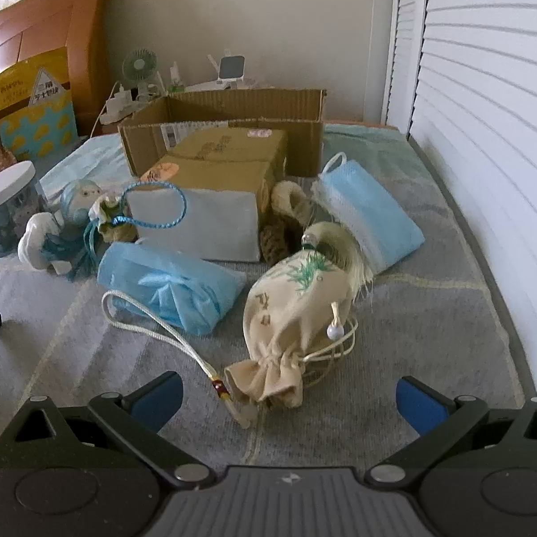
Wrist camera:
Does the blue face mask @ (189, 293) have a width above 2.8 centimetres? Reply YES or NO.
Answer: YES
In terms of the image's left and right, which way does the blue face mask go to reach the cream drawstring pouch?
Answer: Right
